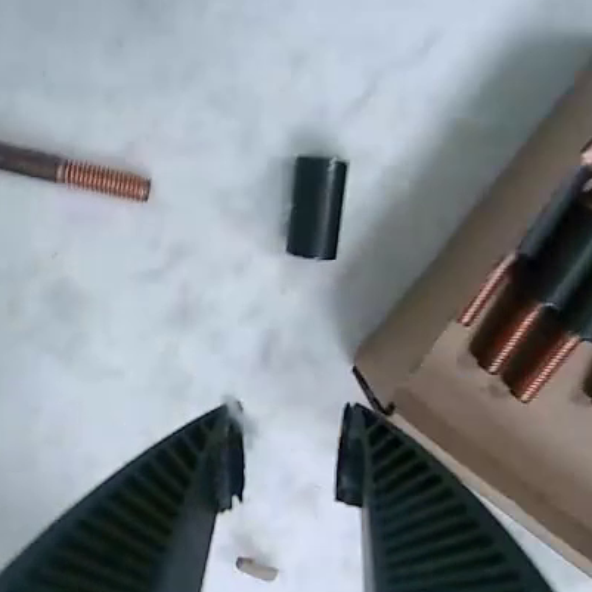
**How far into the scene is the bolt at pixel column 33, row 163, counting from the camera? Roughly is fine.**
210 millimeters.

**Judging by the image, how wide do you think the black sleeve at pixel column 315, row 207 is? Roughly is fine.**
17 millimeters.

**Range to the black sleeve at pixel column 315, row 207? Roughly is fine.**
214 millimeters.

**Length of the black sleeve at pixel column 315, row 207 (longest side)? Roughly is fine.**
33 millimeters.

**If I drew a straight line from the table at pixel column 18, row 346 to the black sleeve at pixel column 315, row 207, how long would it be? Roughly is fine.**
113 millimeters.

